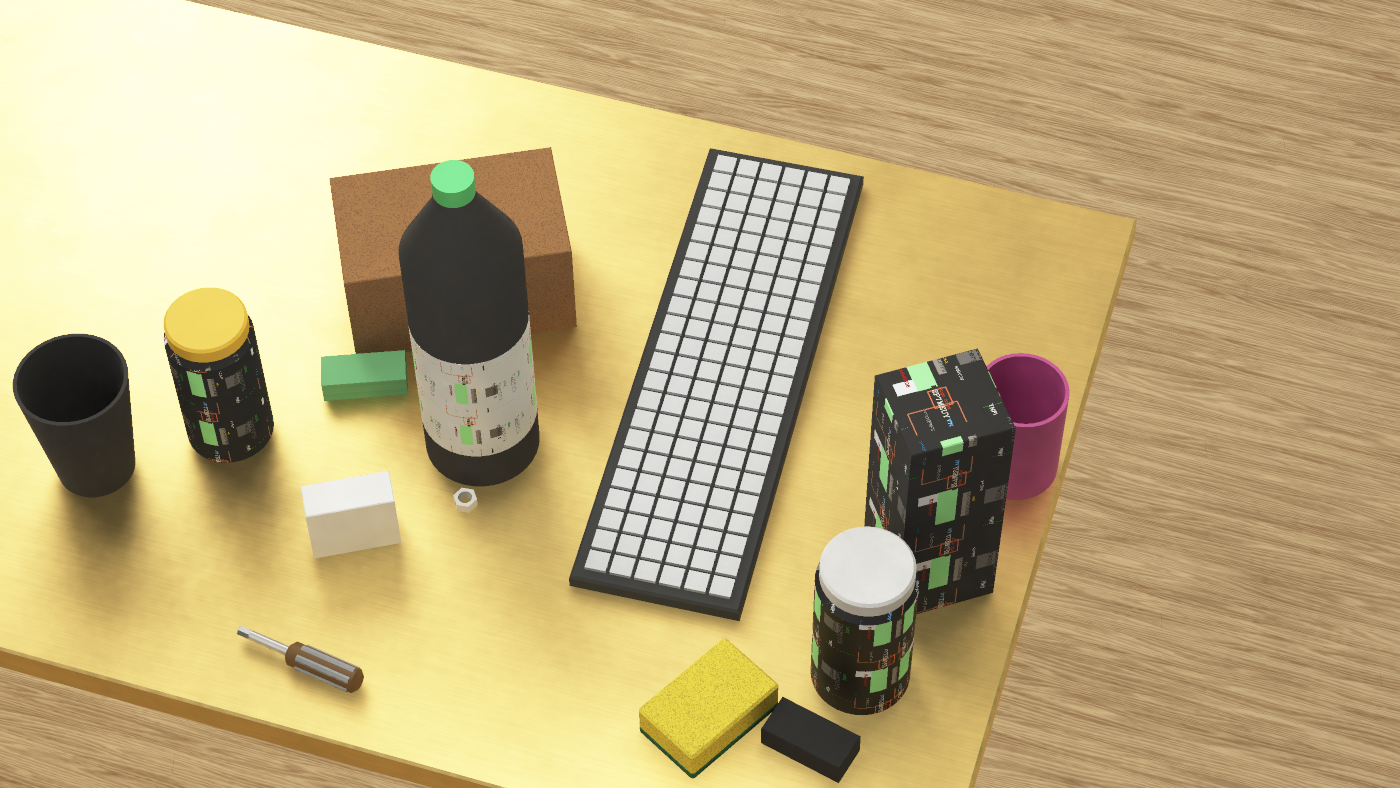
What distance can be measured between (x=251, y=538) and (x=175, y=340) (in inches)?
6.65

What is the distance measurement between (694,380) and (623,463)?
0.10m

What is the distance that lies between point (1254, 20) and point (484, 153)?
1456mm

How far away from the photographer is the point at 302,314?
7.595 ft

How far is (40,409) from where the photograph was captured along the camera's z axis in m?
2.18

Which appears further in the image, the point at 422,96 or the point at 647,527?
the point at 422,96

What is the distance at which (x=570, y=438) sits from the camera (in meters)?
2.24

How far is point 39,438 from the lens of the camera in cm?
215.2

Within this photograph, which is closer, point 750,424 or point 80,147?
point 750,424

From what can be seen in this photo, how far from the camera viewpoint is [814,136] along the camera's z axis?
3454mm

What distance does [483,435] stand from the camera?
2.16 m

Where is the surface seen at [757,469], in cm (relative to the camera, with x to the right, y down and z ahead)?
(4.4, 5.7, 220.2)

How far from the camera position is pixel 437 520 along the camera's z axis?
7.208 ft

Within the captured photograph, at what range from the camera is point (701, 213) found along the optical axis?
2352mm

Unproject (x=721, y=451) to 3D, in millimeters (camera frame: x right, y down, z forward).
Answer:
(16, 44, 2216)

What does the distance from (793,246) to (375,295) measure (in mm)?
342

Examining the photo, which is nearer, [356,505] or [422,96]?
[356,505]

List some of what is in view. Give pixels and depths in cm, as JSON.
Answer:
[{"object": "jar", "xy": [864, 620], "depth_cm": 198.9}, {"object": "block", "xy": [810, 739], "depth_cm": 205.8}]
